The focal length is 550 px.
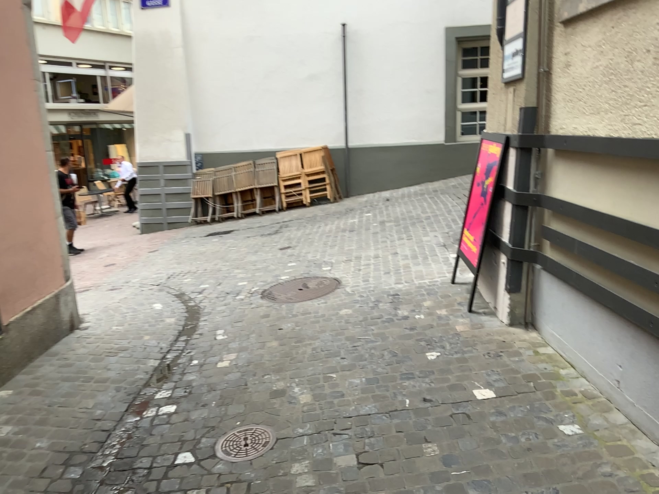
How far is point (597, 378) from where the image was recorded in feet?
8.67

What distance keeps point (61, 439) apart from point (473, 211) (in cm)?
290

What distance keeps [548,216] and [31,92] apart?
359 cm

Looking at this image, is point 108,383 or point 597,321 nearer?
point 597,321

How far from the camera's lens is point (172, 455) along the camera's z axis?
2609mm

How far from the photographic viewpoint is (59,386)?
3305mm

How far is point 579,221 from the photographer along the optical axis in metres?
2.75

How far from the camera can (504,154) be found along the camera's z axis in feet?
11.1

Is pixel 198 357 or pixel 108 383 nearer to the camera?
pixel 108 383

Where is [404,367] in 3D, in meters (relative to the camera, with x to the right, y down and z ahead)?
(0.46, 0.70, 3.15)

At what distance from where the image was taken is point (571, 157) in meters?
2.81

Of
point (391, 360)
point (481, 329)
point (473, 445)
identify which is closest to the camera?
point (473, 445)

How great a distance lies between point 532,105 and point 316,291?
2.25m

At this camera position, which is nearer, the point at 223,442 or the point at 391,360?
the point at 223,442

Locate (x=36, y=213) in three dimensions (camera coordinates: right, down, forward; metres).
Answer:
(-2.07, -0.24, 3.94)

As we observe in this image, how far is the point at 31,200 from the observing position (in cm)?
389

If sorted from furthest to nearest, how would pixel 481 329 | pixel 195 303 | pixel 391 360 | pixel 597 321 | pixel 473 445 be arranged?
1. pixel 195 303
2. pixel 481 329
3. pixel 391 360
4. pixel 597 321
5. pixel 473 445

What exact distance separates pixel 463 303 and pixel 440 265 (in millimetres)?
914

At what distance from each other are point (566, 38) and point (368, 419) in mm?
2175

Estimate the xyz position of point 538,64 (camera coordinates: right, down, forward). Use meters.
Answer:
(1.23, -1.05, 3.15)

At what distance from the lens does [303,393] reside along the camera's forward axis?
302cm

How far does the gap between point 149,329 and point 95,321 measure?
0.54 m

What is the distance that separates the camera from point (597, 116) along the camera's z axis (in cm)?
255
